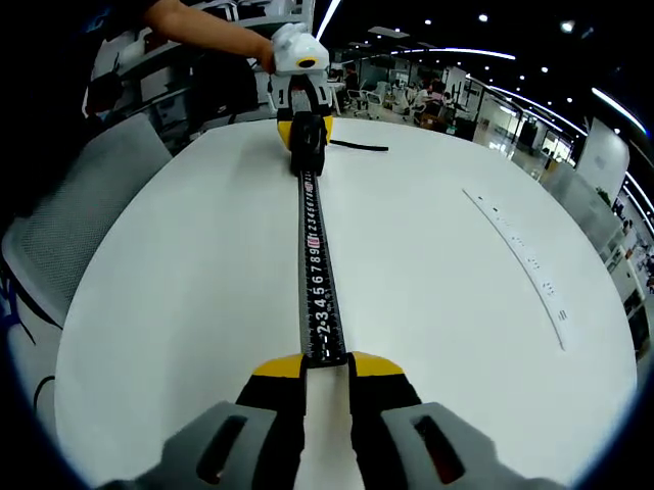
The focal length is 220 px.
<question>From where the camera stands, is the surface at (477, 274) or the surface at (226, 204) closer?</question>
<answer>surface at (477, 274)</answer>
<question>From this vantage point, how far off is the surface at (201, 183)? Give it in cm. Round it.</question>
<answer>28</answer>
<question>The surface at (442, 340) closer than 10cm to the lens? Reply YES or NO.</question>
<answer>NO.</answer>
<question>Which of the two, the surface at (198, 169) or the surface at (435, 124), is further from the camera?</question>
<answer>surface at (435, 124)</answer>
<question>Determine the distance from the surface at (201, 183) to the surface at (435, 124). Give it in cm. Round it.</question>
<answer>468</answer>
<question>Is it more than 35cm from the camera to the surface at (372, 258)? Reply YES or NO.</question>
<answer>NO.</answer>
